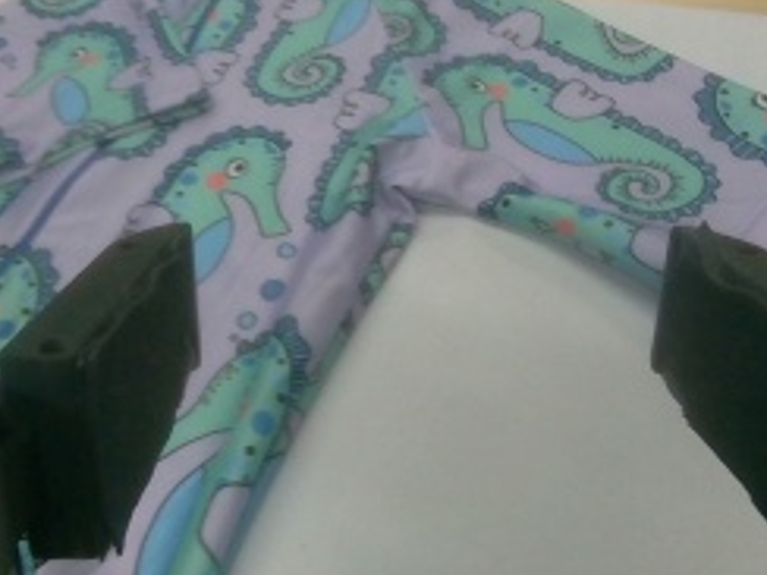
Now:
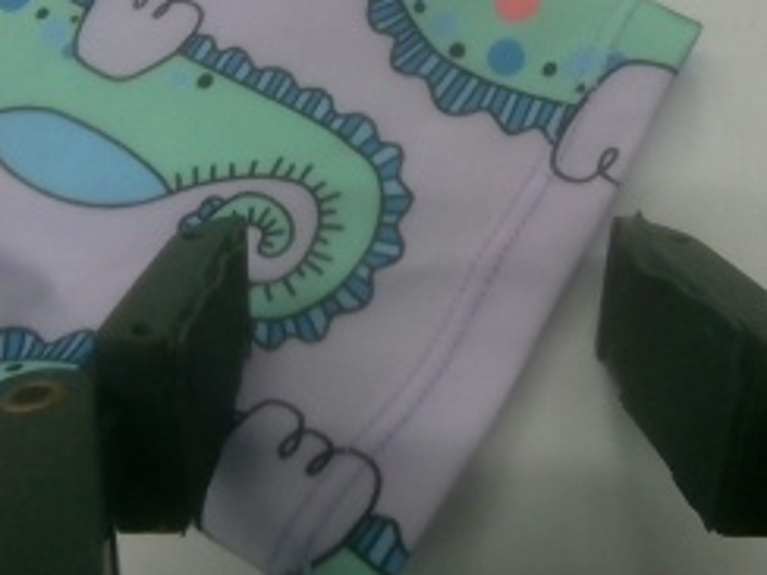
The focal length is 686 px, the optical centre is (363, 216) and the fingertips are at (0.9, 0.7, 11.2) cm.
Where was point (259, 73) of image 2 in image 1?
[642, 128]
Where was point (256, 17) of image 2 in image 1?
[641, 107]
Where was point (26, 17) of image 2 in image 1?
[526, 89]
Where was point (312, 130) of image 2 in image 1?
[669, 152]
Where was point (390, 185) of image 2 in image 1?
[709, 177]
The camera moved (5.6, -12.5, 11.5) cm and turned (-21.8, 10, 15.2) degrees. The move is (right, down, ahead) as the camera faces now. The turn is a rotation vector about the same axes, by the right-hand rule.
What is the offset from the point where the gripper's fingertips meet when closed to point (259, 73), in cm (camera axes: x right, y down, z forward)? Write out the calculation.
In image 1: (642, 128)
Lens distortion: small
Without the rotation = (642, 128) rotated by (21.8, -10, -15.2) degrees = (469, -216)
Parallax in y = -216 − 73 = -289 px
Pixels from centre = -216 − 216 = -432 px
Depth = (focal length × move down − pixels from centre × move ahead) / parallax = (686 × (-12.5) − (-432) × 11.5) / (-289) = (-8575 − (-4968)) / (-289) = -3607 / (-289) = 12.5 cm
Right of the camera = (x − centre x) × depth / focal length = (259 − 363) × 12.5 / 686 = -1.9 cm
Down from the camera = (y − centre y) × depth / focal length = (73 − 216) × 12.5 / 686 = -2.6 cm
From the fingertips = (right, down, depth) − fingertips = (-1.9, -2.6, 12.5) − (0.9, 0.7, 11.2) = (-2.8, -3.3, 1.3) cm
Between the fingers? no
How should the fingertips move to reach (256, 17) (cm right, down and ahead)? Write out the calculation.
In image 1: (641, 107)
Lens distortion: small
Without the rotation = (641, 107) rotated by (21.8, -10, -15.2) degrees = (464, -242)
Parallax in y = -242 − 17 = -259 px
Pixels from centre = -242 − 216 = -458 px
Depth = (focal length × move down − pixels from centre × move ahead) / parallax = (686 × (-12.5) − (-458) × 11.5) / (-259) = (-8575 − (-5267)) / (-259) = -3308 / (-259) = 12.8 cm
Right of the camera = (x − centre x) × depth / focal length = (256 − 363) × 12.8 / 686 = -2.0 cm
Down from the camera = (y − centre y) × depth / focal length = (17 − 216) × 12.8 / 686 = -3.7 cm
From the fingertips = (right, down, depth) − fingertips = (-2.0, -3.7, 12.8) − (0.9, 0.7, 11.2) = (-2.9, -4.4, 1.6) cm
Between the fingers? no
